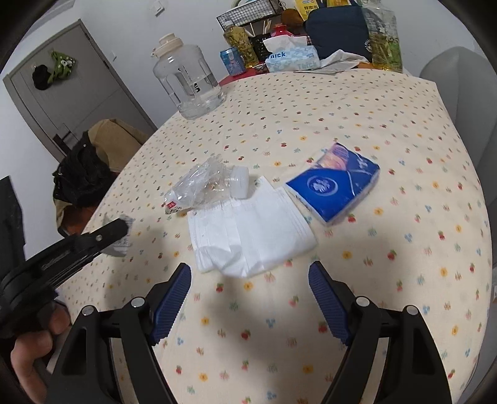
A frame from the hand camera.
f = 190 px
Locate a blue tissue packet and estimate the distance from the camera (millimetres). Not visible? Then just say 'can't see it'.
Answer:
(335, 183), 141 mm
